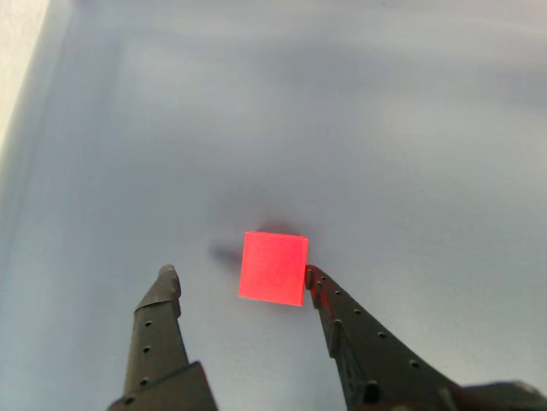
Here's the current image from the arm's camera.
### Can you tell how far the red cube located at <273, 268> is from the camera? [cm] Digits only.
11.6

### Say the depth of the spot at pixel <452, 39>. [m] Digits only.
0.150

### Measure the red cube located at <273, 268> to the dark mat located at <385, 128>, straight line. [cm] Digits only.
12.5

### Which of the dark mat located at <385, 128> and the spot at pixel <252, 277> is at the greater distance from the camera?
dark mat located at <385, 128>

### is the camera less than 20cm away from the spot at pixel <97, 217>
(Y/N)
Y

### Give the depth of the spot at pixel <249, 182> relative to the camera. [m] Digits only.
0.151

